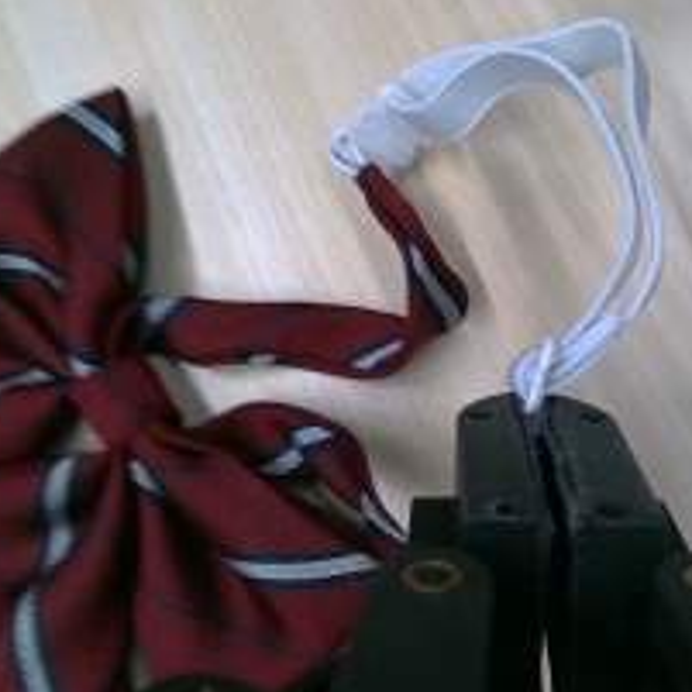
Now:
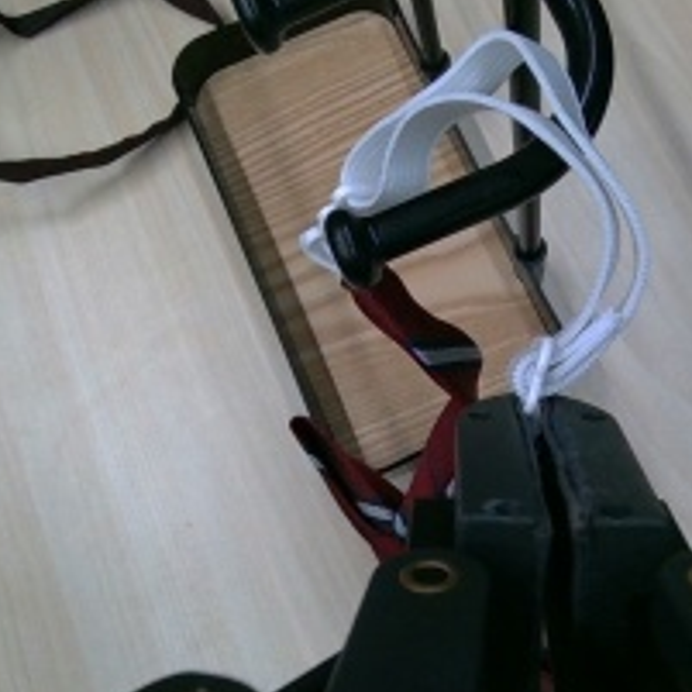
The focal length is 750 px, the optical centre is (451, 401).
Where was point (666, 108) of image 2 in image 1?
out of view
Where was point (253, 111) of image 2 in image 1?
out of view
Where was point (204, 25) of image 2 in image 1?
out of view
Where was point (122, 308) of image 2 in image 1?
out of view
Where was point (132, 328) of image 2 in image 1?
out of view
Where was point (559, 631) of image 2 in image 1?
on the gripper
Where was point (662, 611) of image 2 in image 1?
on the gripper
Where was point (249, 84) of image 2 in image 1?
out of view
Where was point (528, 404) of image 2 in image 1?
on the gripper
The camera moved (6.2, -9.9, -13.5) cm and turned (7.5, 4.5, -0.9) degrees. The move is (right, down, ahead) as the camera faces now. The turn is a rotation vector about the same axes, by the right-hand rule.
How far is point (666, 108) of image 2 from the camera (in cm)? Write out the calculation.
Same point in image 1: out of view, so can't triangulate
Depth: about 32.5 cm
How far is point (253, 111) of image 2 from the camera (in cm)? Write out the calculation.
Same point in image 1: out of view, so can't triangulate
Depth: about 32.2 cm
